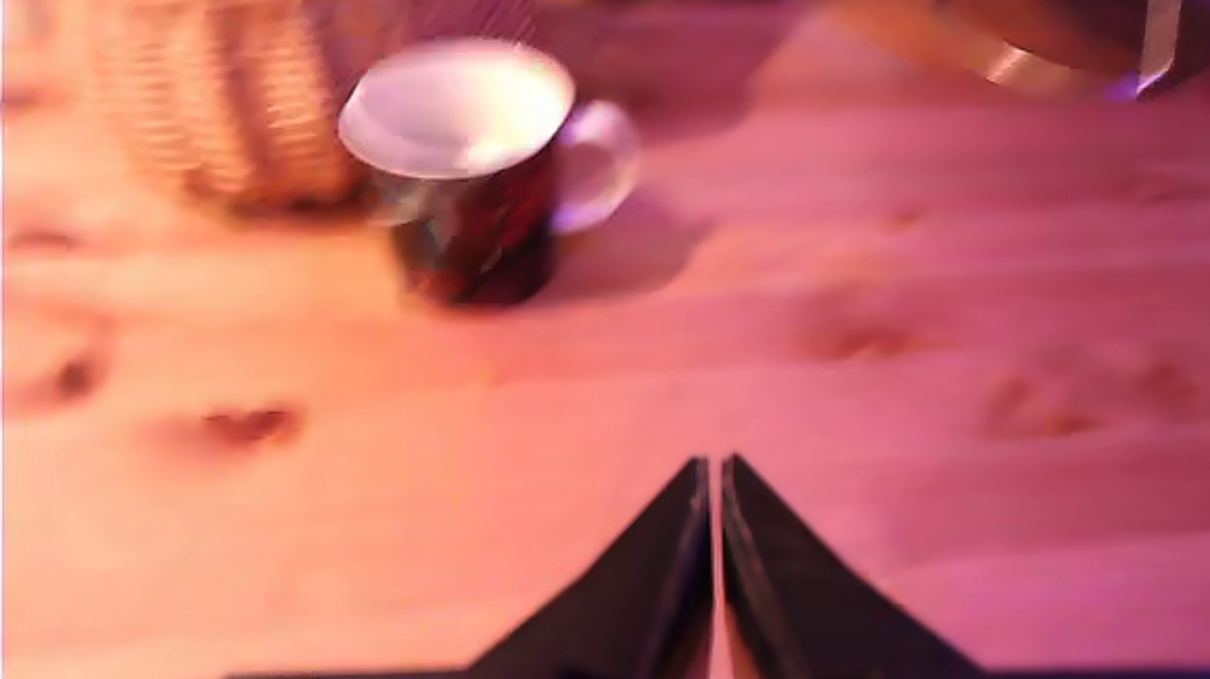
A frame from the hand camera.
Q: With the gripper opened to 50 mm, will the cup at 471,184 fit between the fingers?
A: Nope.
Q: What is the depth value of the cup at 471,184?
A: It's roughly 344 mm from the lens.
